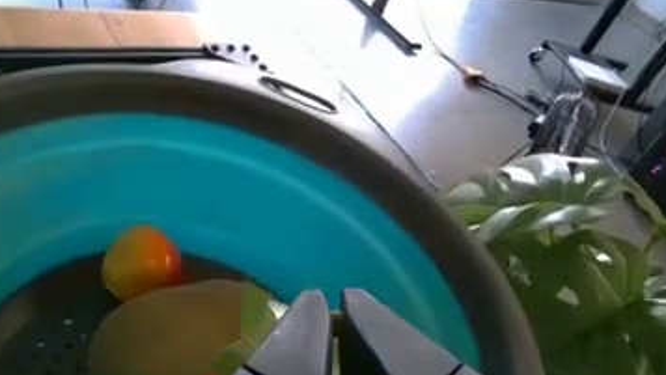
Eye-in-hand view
Point (318, 68) further away than point (622, 2)? Reply YES or NO.
NO
What is the distance between the camera and the brown fruit at (178, 346)? Report lengths in m.
0.18 m
Looking at this photo, what's the depth of the small orange fruit at (140, 262)? Report lengths in m.
0.22 m
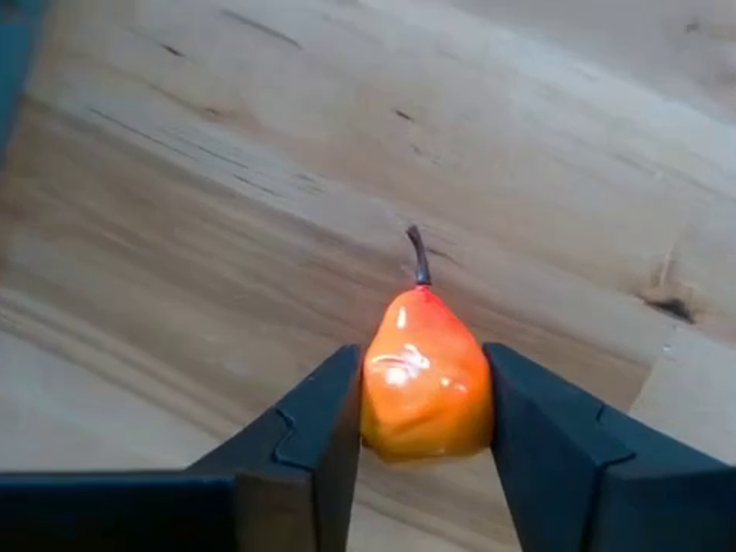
Point (479, 267) further away than the small orange-red toy pear at (423, 376)? Reply YES or NO.
YES
What is the distance between the camera and point (436, 143)? Report lengths in m.
0.12 m
Looking at this photo, what's the depth of point (103, 120)? Report lengths in m.
0.12 m
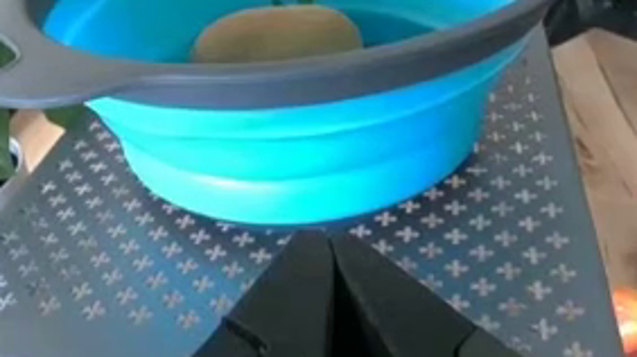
Point (421, 204) further away than point (434, 16)? Reply YES or NO.
NO
What is the distance between the camera and the brown fruit at (276, 32)? Report lengths in m.
0.27 m
Looking at this photo, what's the depth of point (540, 290)? Report lengths in m.
0.22 m
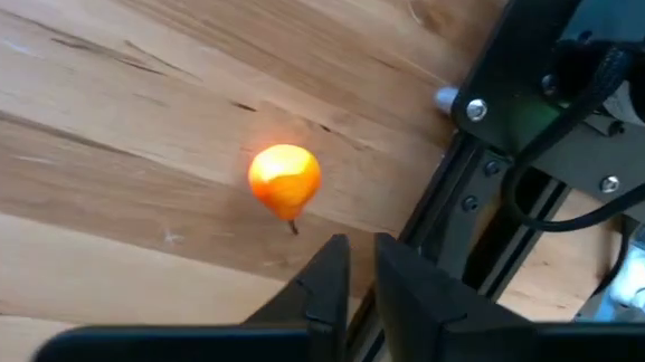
Point (32, 276) further away than point (174, 10)? Reply YES or NO.
YES
What is the distance between the camera and point (527, 203)? Report lengths in m.
0.20 m
Looking at this photo, what's the depth of point (605, 70)? Report lengths in m.
0.13 m
